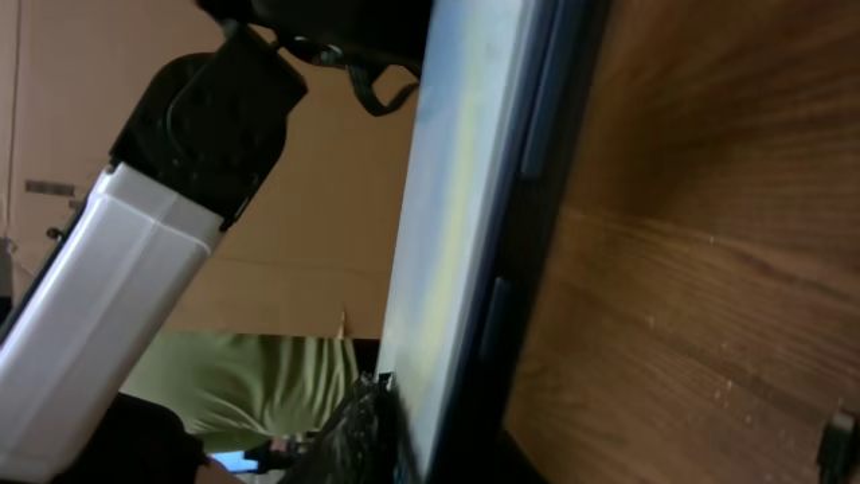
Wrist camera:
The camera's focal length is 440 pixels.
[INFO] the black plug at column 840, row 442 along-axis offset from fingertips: 7.6 centimetres
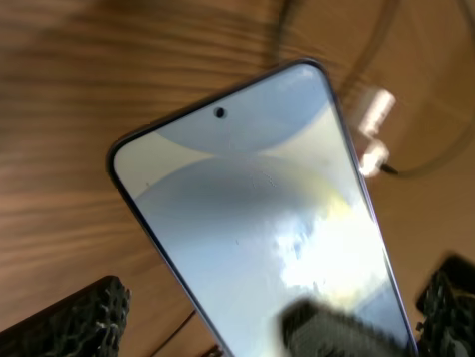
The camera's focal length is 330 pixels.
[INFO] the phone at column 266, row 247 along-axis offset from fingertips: 2.6 centimetres
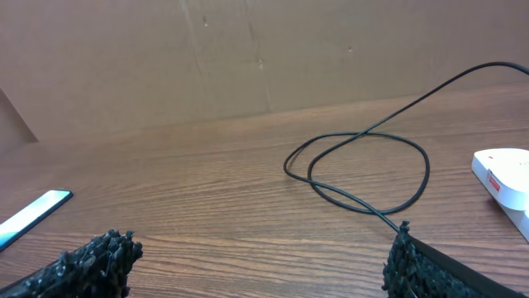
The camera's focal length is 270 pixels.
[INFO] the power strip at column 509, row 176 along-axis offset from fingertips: 15.5 centimetres
